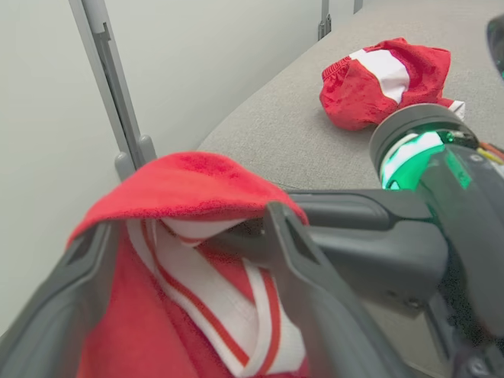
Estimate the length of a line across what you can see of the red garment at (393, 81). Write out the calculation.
Real size ~ 15.1 cm
Edges: (321, 91), (447, 74)
Size in pixels = sqrt((447 - 321)**2 + (91 - 74)**2) = 127 px
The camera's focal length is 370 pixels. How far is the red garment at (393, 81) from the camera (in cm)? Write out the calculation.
Distance from the camera = focal length * real size / size in pixels = 370 * 15.1 / 127 = 44.0 cm
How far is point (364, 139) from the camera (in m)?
0.495
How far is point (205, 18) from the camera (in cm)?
94.6
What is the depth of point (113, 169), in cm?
82.5
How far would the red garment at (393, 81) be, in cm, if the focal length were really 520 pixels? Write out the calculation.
Distance from the camera = focal length * real size / size in pixels = 520 * 15.1 / 127 = 61.8 cm
